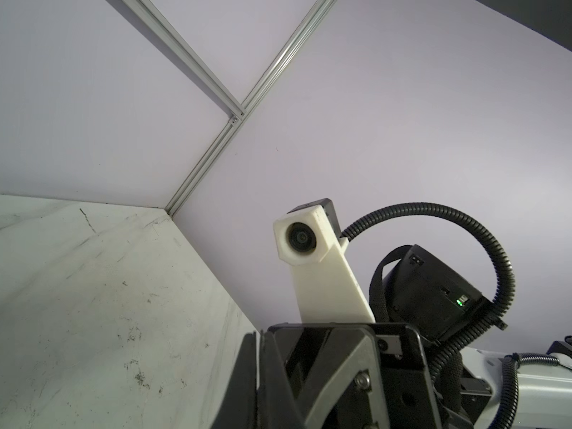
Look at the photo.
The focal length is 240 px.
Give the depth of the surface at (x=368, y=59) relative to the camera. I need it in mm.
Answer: 691 mm
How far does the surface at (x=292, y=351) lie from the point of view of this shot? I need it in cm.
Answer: 13.8 cm
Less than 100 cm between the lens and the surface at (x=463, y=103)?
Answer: Yes
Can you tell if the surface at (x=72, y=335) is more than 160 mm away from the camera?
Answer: Yes
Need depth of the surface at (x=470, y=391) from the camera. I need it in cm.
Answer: 22.5 cm
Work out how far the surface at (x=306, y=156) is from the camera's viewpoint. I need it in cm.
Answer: 72.4 cm
